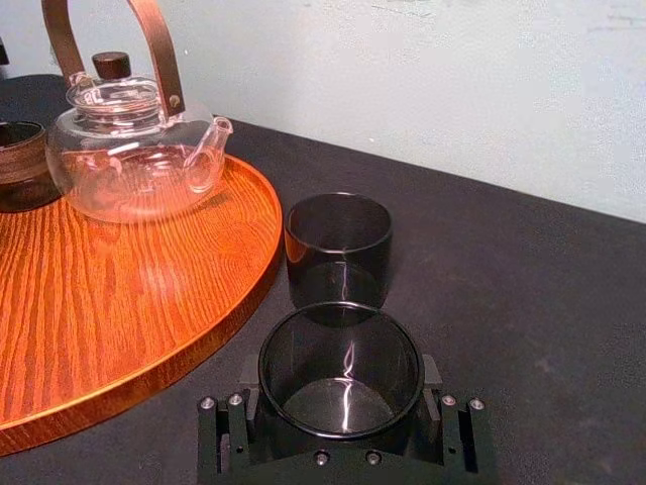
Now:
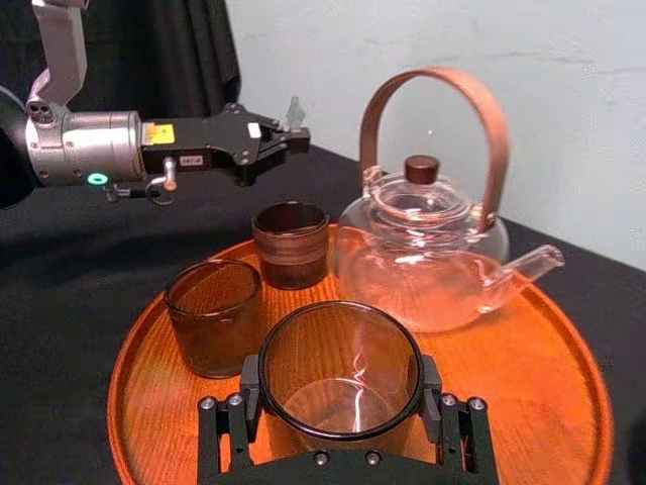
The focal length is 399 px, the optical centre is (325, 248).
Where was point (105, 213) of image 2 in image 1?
out of view
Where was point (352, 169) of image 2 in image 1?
hidden
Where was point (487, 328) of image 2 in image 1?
[211, 210]
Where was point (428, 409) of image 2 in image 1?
on the gripper
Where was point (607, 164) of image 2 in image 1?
[318, 61]
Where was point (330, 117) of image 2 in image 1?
[95, 47]
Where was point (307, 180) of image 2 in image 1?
hidden
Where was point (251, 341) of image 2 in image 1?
out of view
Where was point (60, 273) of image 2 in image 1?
out of view
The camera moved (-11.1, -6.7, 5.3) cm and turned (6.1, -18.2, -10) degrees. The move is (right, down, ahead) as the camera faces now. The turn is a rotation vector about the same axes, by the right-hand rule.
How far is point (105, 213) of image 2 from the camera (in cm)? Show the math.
Match in image 1: out of view, so can't triangulate
Depth ≈ 56.0 cm
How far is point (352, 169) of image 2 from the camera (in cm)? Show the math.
Match in image 1: hidden, so can't triangulate
Depth ≈ 67.5 cm
